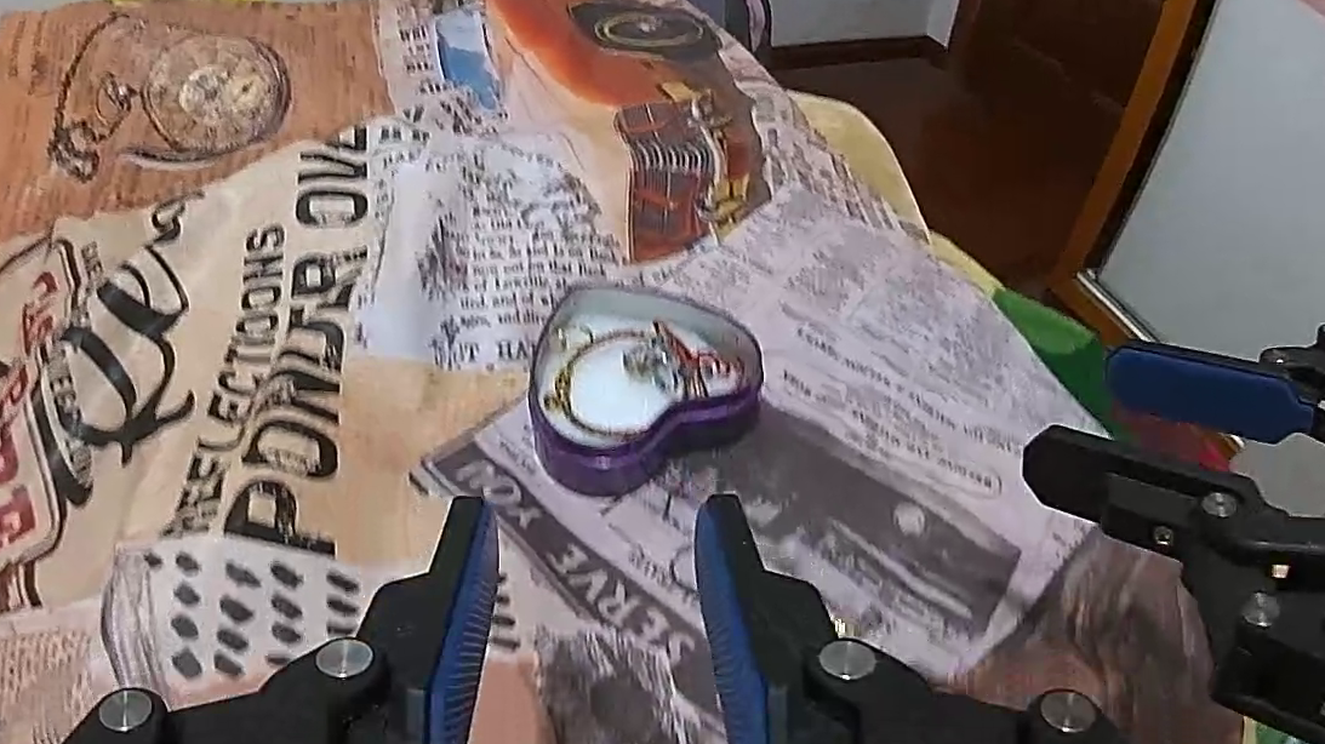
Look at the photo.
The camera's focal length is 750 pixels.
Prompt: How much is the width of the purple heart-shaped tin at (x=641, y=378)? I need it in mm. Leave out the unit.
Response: 96

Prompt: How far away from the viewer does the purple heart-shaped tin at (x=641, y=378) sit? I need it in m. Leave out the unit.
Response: 0.316

